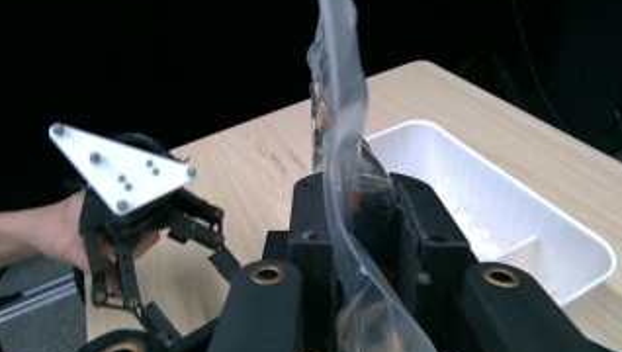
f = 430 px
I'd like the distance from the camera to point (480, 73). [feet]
5.1 feet
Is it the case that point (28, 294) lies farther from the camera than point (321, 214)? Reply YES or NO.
YES
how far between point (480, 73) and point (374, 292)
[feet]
5.4 feet
